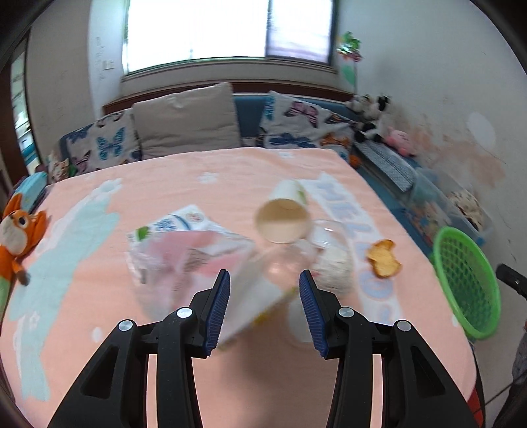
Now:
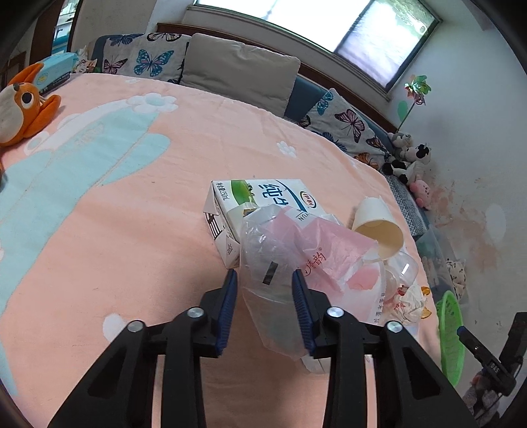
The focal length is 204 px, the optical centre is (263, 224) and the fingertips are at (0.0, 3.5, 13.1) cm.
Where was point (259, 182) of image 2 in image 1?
[155, 222]
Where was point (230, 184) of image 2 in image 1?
[136, 232]
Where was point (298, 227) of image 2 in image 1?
[163, 245]
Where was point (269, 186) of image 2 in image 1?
[162, 221]
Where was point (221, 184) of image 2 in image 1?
[131, 234]
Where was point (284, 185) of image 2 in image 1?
[175, 215]
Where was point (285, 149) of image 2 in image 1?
[206, 178]
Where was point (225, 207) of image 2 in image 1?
[131, 248]
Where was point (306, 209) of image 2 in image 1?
[189, 226]
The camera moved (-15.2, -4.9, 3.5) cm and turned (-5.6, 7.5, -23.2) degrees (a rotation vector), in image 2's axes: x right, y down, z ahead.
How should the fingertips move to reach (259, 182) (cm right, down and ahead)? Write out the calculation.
Match in image 1: (155, 222)
Lens distortion: too large to triangulate
Depth ≈ 18.5 cm
Right of the camera = (x − centre x) × depth / focal length = (259 − 263) × 18.5 / 204 = -0.4 cm
Down from the camera = (y − centre y) × depth / focal length = (182 − 224) × 18.5 / 204 = -3.8 cm
From the fingertips = (right, down, depth) − fingertips = (-0.4, -3.8, 18.5) − (0.0, 3.5, 13.1) = (-0.4, -7.3, 5.4) cm
Between the fingers? no
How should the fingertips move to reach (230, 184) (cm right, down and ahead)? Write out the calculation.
Match in image 1: (136, 232)
Lens distortion: too large to triangulate
Depth ≈ 16.7 cm
Right of the camera = (x − centre x) × depth / focal length = (230 − 263) × 16.7 / 204 = -2.7 cm
Down from the camera = (y − centre y) × depth / focal length = (184 − 224) × 16.7 / 204 = -3.3 cm
From the fingertips = (right, down, depth) − fingertips = (-2.7, -3.3, 16.7) − (0.0, 3.5, 13.1) = (-2.7, -6.8, 3.6) cm
Between the fingers? no
